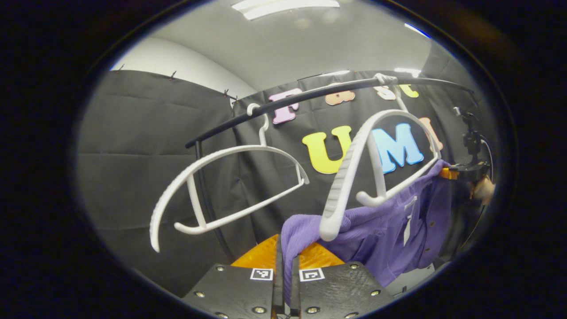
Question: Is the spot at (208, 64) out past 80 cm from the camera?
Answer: yep

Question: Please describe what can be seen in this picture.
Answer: A fisheye view shows two white hangers on a black rail, with a purple garment close to the hanger on the right. Dark gripper jaws with printed markers reach in from the bottom. Colourful letters decorate a black backdrop, and there are bright lights on the ceiling above.

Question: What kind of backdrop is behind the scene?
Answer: Black fabric or sheeting

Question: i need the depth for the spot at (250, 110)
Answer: around 22.9 cm

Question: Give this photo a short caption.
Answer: Gripper handling a garment near hangers

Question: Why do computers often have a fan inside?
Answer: A fan moves air over hot parts such as the processor to stop them from overheating.

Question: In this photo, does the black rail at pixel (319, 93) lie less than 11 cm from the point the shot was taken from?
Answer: nope

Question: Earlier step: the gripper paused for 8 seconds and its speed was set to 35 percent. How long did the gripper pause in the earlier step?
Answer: 8 seconds

